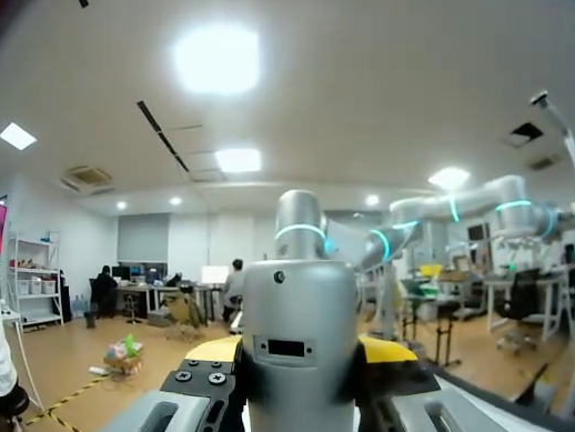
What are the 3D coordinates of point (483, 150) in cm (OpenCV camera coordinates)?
(289.5, -108.8, 253.2)

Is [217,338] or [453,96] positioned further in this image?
[217,338]

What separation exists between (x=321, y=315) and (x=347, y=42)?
191.0cm

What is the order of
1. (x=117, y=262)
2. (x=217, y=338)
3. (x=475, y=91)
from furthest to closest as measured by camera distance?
(x=117, y=262), (x=217, y=338), (x=475, y=91)

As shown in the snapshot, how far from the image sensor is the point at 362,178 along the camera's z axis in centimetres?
395.9

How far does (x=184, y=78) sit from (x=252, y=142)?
4.347 ft

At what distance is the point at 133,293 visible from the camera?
4.077m

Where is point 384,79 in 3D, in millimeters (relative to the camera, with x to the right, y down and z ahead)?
(825, -1242, 1711)

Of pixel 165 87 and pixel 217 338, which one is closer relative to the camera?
pixel 165 87

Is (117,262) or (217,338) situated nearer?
(217,338)

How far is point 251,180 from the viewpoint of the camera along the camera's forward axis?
401.3 cm

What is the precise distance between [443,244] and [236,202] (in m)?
4.526

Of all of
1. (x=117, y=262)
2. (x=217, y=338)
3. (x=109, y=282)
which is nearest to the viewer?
(x=217, y=338)

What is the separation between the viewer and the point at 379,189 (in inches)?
172.09

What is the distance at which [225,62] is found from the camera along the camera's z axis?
1492 mm

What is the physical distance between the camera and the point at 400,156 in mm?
3093

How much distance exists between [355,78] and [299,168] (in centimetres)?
198.6

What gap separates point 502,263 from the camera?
7.653 feet

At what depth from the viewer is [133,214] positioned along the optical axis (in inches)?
191.74

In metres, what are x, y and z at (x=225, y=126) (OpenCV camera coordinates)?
(-0.698, -1.015, 2.450)

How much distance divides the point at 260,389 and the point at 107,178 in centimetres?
444.1

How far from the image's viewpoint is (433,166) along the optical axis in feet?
10.805

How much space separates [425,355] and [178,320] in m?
3.455
